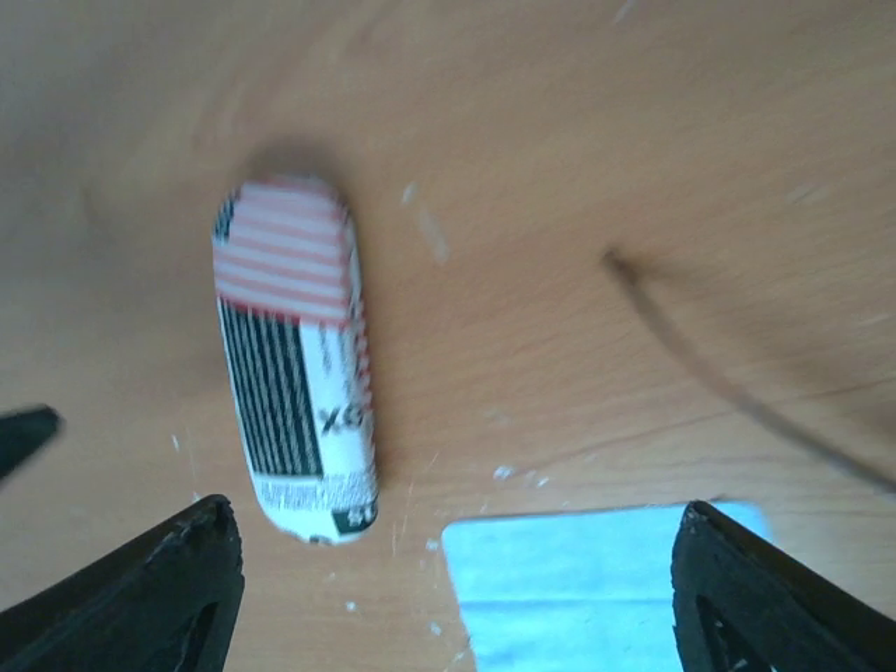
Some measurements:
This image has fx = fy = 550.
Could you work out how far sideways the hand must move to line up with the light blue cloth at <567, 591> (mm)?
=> Right by 49 mm
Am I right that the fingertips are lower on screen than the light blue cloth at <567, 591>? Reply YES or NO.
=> NO
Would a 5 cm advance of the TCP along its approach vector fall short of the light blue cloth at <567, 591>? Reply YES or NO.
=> YES
